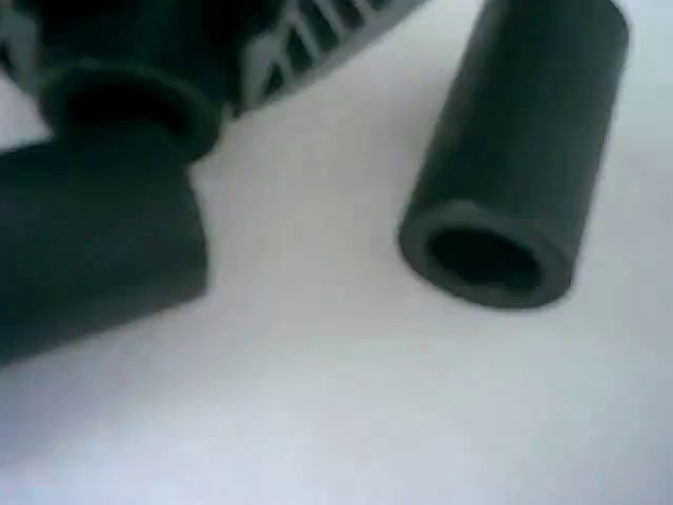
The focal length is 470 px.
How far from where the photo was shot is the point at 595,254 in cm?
12.8

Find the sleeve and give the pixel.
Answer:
(515, 158)

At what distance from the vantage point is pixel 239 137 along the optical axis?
12.3 cm

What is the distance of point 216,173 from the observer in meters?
0.13

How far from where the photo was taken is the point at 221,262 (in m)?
0.14
